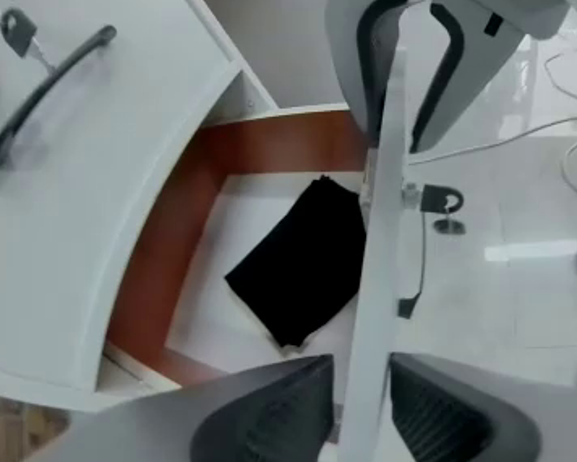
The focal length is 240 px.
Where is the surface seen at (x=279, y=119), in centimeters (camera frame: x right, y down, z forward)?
(-1.4, -12.8, 27.5)

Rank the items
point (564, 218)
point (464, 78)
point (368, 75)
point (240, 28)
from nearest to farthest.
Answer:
point (464, 78) → point (368, 75) → point (564, 218) → point (240, 28)

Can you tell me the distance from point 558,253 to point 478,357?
28.2 cm

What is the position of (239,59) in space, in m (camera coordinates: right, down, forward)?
(-0.061, -0.180, 0.237)

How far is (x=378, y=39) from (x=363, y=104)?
4.2 cm

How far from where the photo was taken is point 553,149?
14.91 inches

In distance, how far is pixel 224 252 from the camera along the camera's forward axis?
34.5cm

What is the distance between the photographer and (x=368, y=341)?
97 millimetres

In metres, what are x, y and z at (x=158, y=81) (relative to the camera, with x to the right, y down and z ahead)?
(-0.107, -0.114, 0.175)

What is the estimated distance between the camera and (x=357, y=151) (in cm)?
28.4

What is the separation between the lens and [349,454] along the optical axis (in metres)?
0.083

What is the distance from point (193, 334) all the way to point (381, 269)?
0.935 feet

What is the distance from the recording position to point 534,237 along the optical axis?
34.3 cm

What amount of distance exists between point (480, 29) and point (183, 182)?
1.163ft

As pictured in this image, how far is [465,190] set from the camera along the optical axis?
0.481 m

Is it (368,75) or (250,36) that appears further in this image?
(250,36)

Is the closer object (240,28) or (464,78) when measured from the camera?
(464,78)

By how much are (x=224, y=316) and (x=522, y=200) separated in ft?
2.087

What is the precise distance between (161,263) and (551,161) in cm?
84.5

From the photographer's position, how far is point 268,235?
0.320m

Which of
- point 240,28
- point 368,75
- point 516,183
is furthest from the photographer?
point 240,28

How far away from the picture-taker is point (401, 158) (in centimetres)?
11.9

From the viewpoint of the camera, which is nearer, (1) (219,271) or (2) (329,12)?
(2) (329,12)
